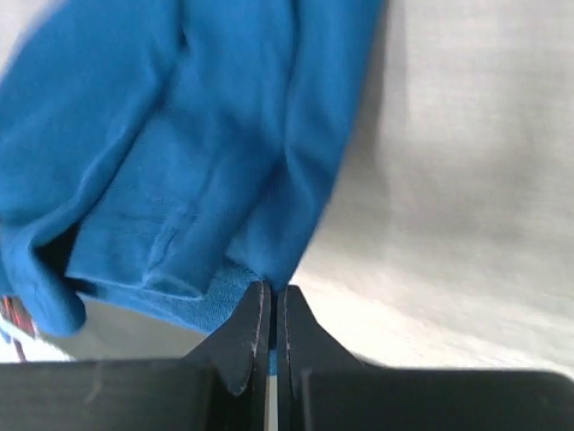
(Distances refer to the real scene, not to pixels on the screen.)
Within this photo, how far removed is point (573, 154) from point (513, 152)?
0.02 m

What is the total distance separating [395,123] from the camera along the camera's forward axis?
7.07 inches

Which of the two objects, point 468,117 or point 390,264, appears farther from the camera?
point 390,264

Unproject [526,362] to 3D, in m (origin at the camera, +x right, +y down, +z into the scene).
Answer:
(0.090, 0.055, 0.173)

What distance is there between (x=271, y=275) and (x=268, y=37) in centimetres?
9.0

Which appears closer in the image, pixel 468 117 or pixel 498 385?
pixel 498 385

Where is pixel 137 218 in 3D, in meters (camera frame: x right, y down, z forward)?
(-0.056, 0.001, 0.176)

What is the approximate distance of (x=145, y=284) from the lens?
15.8 cm

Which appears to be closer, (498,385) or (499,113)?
(498,385)

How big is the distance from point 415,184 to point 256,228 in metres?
0.06

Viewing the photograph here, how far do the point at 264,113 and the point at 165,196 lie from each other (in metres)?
0.05

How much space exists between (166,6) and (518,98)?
0.14 m

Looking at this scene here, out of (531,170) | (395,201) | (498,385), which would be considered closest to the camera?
(498,385)

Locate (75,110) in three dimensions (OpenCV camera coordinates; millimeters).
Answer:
(-91, -45, 203)

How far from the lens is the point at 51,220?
0.18 meters

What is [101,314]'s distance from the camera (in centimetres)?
35.0

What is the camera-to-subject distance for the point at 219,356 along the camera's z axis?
87 mm

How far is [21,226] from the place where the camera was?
195 millimetres

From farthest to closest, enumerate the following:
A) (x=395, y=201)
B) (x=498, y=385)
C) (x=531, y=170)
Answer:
(x=395, y=201)
(x=531, y=170)
(x=498, y=385)

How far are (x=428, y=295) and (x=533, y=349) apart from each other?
0.04 metres

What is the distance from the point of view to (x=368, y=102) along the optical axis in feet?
0.60

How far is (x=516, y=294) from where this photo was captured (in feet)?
0.55

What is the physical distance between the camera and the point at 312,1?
17.1cm
